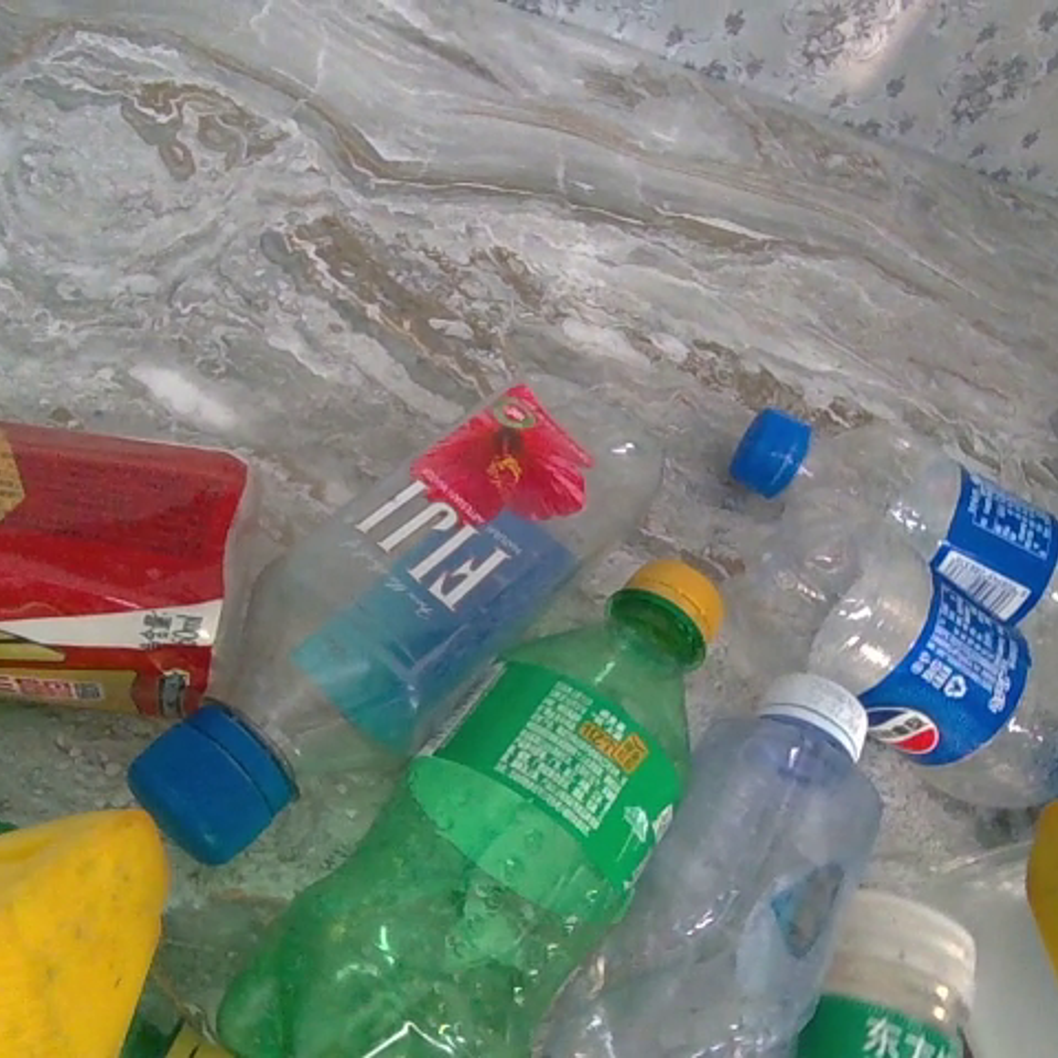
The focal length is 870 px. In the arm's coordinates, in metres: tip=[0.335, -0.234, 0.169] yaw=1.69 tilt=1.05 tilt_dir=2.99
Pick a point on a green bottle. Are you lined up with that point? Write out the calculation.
Green bottle: pixel (503, 860)
Going straight down, the gripper lands at: (377, 945)
Offset right in the picture ≈ 0.023 m
Offset up in the picture ≈ 0.016 m
Picture right, in the arm's axes = (cos(yaw), sin(yaw)) = (cos(1.69), sin(1.69)) = (-0.119, 0.993)
Picture up, in the arm's axes = (-sin(yaw), cos(yaw)) = (-0.993, -0.119)
Move = offset right * picture right + offset up * picture up = 0.023 * (-0.119, 0.993) + 0.016 * (-0.993, -0.119) = (-0.019, 0.021) m
Goal = tip + move = (0.335, -0.234) + (-0.019, 0.021) = (0.316, -0.213) m
Distance to move = sqrt((-0.019)^2 + 0.021^2) = 0.028 m
Lined up (within 0.02 m)? 0.028 >= 0.02, so no
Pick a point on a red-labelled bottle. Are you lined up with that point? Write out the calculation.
Red-labelled bottle: pixel (40, 552)
Going straight down, the gripper lands at: (377, 945)
Offset right in the picture ≈ -0.079 m
Offset up in the picture ≈ 0.067 m
Picture right, in the arm's axes = (cos(yaw), sin(yaw)) = (cos(1.69), sin(1.69)) = (-0.119, 0.993)
Picture up, in the arm's axes = (-sin(yaw), cos(yaw)) = (-0.993, -0.119)
Move = offset right * picture right + offset up * picture up = -0.079 * (-0.119, 0.993) + 0.067 * (-0.993, -0.119) = (-0.057, -0.086) m
Goal = tip + move = (0.335, -0.234) + (-0.057, -0.086) = (0.278, -0.320) m
Distance to move = sqrt((-0.057)^2 + (-0.086)^2) = 0.103 m
Lined up (within 0.02 m)? 0.103 >= 0.02, so no
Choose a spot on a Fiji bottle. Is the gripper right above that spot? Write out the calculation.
Fiji bottle: pixel (415, 596)
Going straight down, the gripper lands at: (377, 945)
Offset right in the picture ≈ -0.001 m
Offset up in the picture ≈ 0.074 m
Picture right, in the arm's axes = (cos(yaw), sin(yaw)) = (cos(1.69), sin(1.69)) = (-0.119, 0.993)
Picture up, in the arm's axes = (-sin(yaw), cos(yaw)) = (-0.993, -0.119)
Move = offset right * picture right + offset up * picture up = -0.001 * (-0.119, 0.993) + 0.074 * (-0.993, -0.119) = (-0.073, -0.010) m
Goal = tip + move = (0.335, -0.234) + (-0.073, -0.010) = (0.262, -0.244) m
Distance to move = sqrt((-0.073)^2 + (-0.010)^2) = 0.074 m
Lined up (within 0.02 m)? 0.074 >= 0.02, so no
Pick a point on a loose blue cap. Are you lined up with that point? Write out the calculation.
Loose blue cap: pixel (768, 450)
Going straight down, the gripper lands at: (377, 945)
Offset right in the picture ≈ 0.120 m
Offset up in the picture ≈ 0.164 m
Picture right, in the arm's axes = (cos(yaw), sin(yaw)) = (cos(1.69), sin(1.69)) = (-0.119, 0.993)
Picture up, in the arm's axes = (-sin(yaw), cos(yaw)) = (-0.993, -0.119)
Move = offset right * picture right + offset up * picture up = 0.120 * (-0.119, 0.993) + 0.164 * (-0.993, -0.119) = (-0.177, 0.100) m
Goal = tip + move = (0.335, -0.234) + (-0.177, 0.100) = (0.158, -0.134) m
Distance to move = sqrt((-0.177)^2 + 0.100^2) = 0.203 m
Lined up (within 0.02 m)? 0.203 >= 0.02, so no
